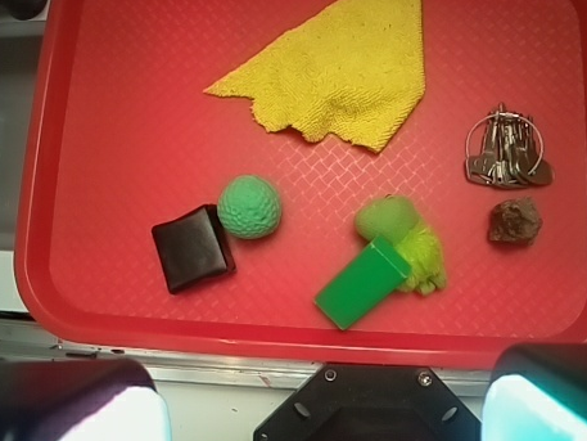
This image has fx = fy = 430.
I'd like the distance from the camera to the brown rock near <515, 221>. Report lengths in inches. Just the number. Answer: 10.9
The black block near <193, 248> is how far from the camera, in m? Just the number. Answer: 0.292
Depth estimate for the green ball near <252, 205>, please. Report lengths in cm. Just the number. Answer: 28.1
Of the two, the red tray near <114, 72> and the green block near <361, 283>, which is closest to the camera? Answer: green block
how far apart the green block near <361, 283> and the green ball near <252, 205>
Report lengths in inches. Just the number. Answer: 3.5
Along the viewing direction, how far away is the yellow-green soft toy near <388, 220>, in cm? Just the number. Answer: 27.6
